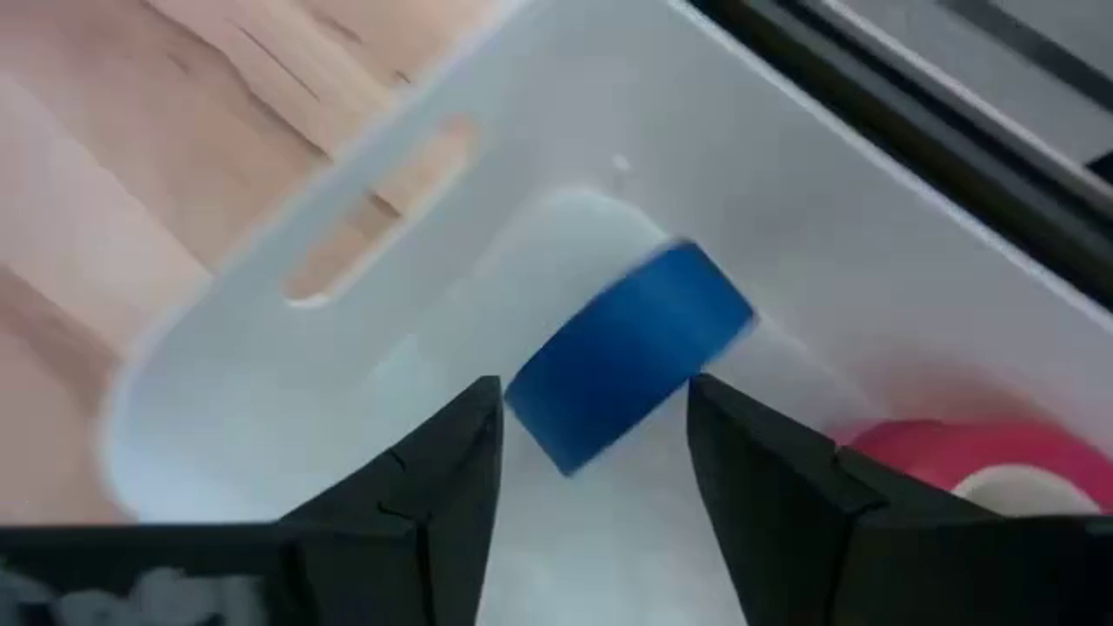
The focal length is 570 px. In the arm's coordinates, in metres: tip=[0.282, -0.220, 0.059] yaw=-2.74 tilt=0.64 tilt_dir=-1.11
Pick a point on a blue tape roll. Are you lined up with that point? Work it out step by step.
Blue tape roll: at (630, 359)
Spot straight below the gripper: (609, 409)
Error right in the picture: about 0.004 m
Error up in the picture: about 0.010 m
Picture right, in the arm's axes = (cos(yaw), sin(yaw)) = (cos(-2.74), sin(-2.74)) = (-0.920, -0.391)
Picture up, in the arm's axes = (-sin(yaw), cos(yaw)) = (0.391, -0.920)
Move = error right * picture right + error up * picture up = 0.004 * (-0.920, -0.391) + 0.010 * (0.391, -0.920) = (0.000, -0.011) m
New position = tip + move = (0.282, -0.220) + (0.000, -0.011) = (0.282, -0.231) m
Length of the move = sqrt(0.000^2 + (-0.011)^2) = 0.011 m
Lined up (within 0.02 m)? 0.011 < 0.02, so yes
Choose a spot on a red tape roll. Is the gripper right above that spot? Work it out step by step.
Red tape roll: at (948, 461)
Spot straight below the gripper: (609, 409)
Error right in the picture: about 0.076 m
Error up in the picture: about -0.010 m
Picture right, in the arm's axes = (cos(yaw), sin(yaw)) = (cos(-2.74), sin(-2.74)) = (-0.920, -0.391)
Picture up, in the arm's axes = (-sin(yaw), cos(yaw)) = (0.391, -0.920)
Move = error right * picture right + error up * picture up = 0.076 * (-0.920, -0.391) + (-0.010) * (0.391, -0.920) = (-0.074, -0.021) m
New position = tip + move = (0.282, -0.220) + (-0.074, -0.021) = (0.208, -0.241) m
Length of the move = sqrt((-0.074)^2 + (-0.021)^2) = 0.077 m
Lined up (within 0.02 m)? 0.077 >= 0.02, so no
